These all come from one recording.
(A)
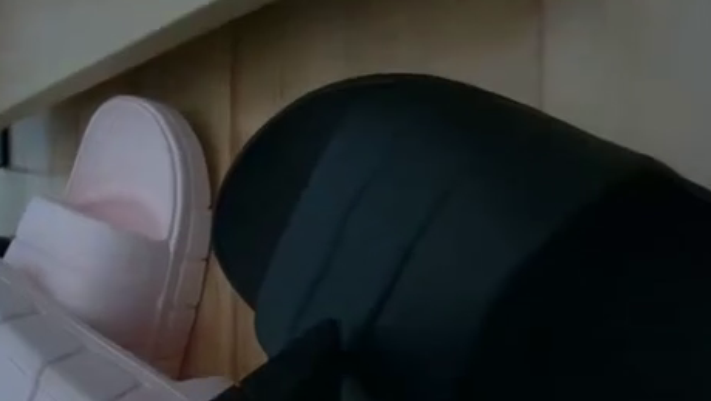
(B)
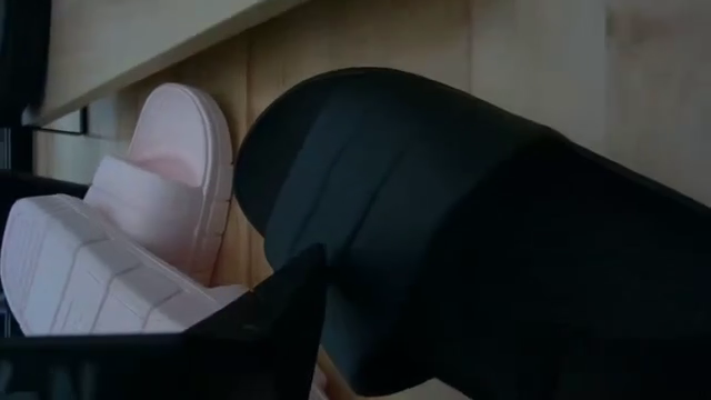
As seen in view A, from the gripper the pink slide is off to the left.
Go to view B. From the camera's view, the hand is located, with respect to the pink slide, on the right.
